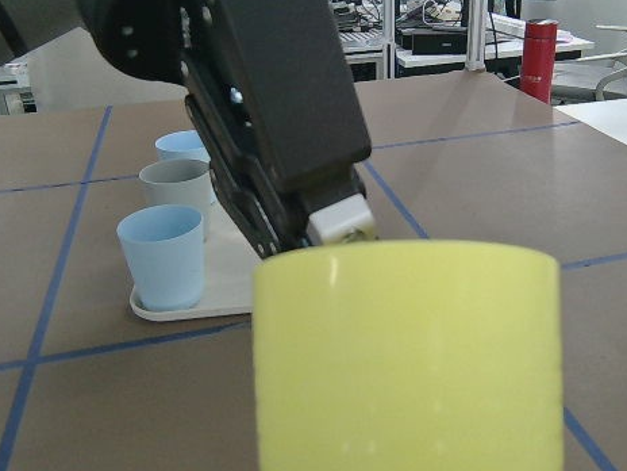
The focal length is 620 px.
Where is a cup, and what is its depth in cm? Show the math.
Position in the image: (160, 237)
Endpoints: (158, 206), (164, 310)
Size in pixels = sqrt((164 - 158)^2 + (310 - 206)^2) = 104 px
Real size ≈ 10.0 cm
Depth = focal length * real size / size in pixels = 620 * 10.0 / 104 = 59.6 cm
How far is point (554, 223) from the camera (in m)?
0.735
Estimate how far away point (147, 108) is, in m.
1.218
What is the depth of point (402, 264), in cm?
11.6
